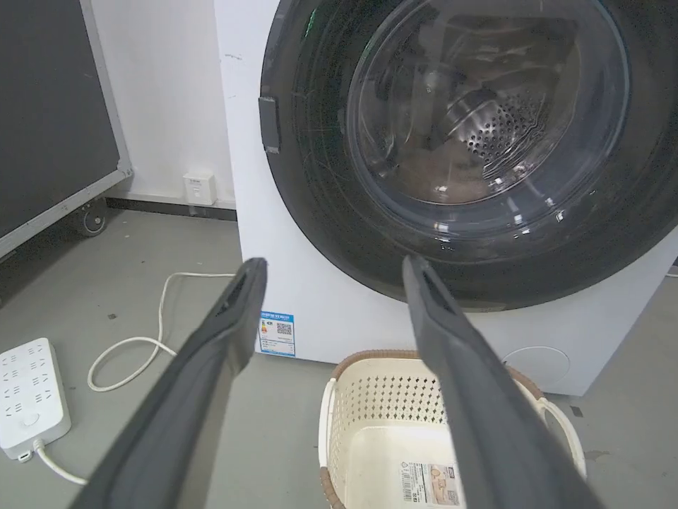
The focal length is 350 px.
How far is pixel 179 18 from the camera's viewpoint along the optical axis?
2.847 ft

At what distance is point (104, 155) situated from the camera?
3.310ft

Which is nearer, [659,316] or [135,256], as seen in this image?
[659,316]

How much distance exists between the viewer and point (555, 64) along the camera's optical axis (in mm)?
358

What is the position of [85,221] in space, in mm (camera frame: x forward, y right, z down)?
(1037, -776, -100)

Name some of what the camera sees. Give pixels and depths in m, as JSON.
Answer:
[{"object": "washing machine door", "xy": [496, 127], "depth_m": 0.412}]

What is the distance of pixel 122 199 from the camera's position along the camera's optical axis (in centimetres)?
120.9

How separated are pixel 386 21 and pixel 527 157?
0.234 metres

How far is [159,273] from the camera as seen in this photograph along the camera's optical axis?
93.0 cm

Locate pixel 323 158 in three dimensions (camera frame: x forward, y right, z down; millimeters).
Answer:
(420, -18, -117)

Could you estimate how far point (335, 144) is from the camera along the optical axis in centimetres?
42.2

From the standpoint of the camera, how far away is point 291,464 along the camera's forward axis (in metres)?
0.531

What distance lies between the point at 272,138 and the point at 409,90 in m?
0.174

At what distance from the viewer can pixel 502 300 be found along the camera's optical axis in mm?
456

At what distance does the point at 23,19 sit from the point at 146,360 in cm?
78.3

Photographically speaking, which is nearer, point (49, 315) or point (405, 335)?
point (405, 335)

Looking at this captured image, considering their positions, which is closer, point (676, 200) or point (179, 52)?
point (676, 200)

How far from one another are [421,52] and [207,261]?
795 millimetres
